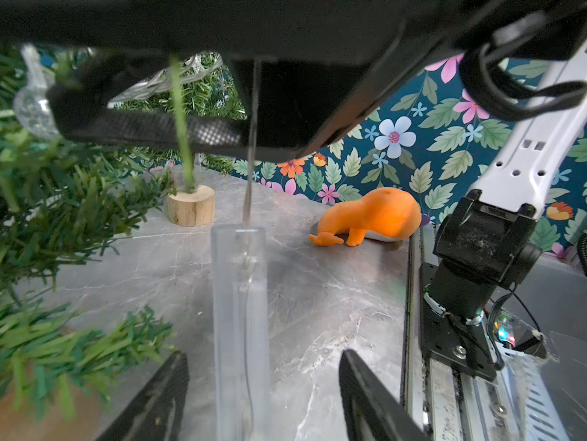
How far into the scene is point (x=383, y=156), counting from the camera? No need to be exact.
Roughly 65 cm.

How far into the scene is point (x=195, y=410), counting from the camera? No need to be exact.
Roughly 7 cm.

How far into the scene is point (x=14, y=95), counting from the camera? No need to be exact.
Roughly 8 cm.

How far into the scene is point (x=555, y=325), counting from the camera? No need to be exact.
Roughly 39 cm.

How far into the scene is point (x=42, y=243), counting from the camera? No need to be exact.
Roughly 11 cm.

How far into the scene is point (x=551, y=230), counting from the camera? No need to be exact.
Roughly 57 cm.

